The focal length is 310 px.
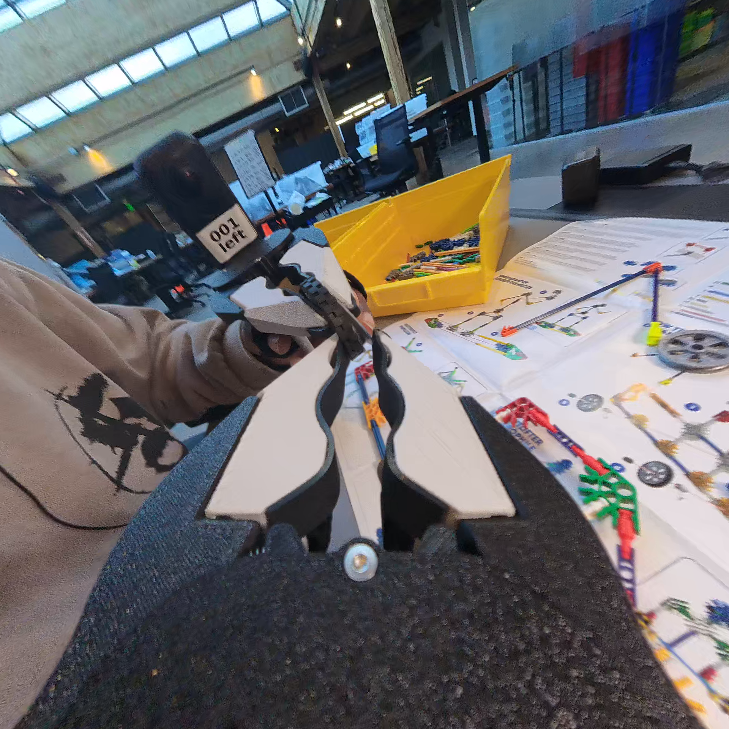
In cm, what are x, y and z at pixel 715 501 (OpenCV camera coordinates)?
(16.9, 6.6, 14.8)

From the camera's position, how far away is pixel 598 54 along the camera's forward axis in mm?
3486

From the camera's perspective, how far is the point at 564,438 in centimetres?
18.6

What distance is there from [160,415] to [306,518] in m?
0.38

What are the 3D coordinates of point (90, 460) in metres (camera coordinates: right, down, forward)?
(-0.207, 0.073, 0.230)

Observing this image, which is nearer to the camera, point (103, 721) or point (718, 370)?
point (103, 721)

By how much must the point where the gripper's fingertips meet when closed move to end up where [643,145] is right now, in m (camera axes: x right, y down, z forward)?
(2.438, -1.905, 2.525)

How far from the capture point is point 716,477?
6.07 inches

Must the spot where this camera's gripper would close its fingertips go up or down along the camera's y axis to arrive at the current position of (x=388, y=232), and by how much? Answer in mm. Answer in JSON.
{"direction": "up", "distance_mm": 228}

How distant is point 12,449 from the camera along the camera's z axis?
0.20m

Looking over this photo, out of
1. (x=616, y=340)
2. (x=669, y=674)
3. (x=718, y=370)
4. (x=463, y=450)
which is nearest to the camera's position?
(x=463, y=450)

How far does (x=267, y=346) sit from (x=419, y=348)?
176 mm

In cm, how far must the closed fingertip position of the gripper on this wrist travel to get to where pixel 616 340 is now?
22.1

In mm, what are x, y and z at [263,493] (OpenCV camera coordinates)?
(-22, 28, 67)

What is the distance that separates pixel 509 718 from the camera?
0.04m

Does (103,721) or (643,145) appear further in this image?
(643,145)

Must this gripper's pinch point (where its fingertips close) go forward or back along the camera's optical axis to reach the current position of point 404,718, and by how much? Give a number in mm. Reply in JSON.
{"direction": "back", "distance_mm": 116}

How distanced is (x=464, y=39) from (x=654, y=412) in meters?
6.97

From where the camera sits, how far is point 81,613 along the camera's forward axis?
16.7 centimetres

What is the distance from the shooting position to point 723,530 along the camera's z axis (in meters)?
0.14

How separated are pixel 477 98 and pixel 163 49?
208.75 inches

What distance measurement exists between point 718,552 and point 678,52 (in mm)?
5345

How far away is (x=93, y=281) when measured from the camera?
9.708ft

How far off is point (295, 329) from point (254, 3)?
7.72 m

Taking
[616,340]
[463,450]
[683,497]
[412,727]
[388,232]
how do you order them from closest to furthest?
1. [412,727]
2. [463,450]
3. [683,497]
4. [616,340]
5. [388,232]

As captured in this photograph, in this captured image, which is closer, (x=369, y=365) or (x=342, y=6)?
(x=369, y=365)

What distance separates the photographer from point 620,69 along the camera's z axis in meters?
3.39
